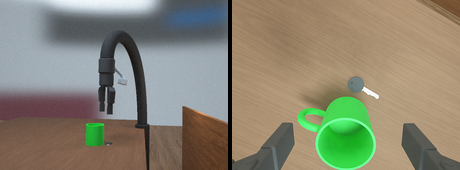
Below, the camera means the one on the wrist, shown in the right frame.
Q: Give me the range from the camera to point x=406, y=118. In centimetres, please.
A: I'd estimate 27.5 centimetres.
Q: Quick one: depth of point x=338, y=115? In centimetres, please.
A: Approximately 19.6 centimetres.
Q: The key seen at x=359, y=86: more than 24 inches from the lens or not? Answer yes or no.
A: no
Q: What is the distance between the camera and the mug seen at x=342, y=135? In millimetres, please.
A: 281 millimetres or so.
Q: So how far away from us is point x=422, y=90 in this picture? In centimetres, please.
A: 26.3 centimetres, roughly.
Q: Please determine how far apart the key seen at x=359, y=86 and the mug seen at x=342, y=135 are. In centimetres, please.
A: 9.7 centimetres or so.
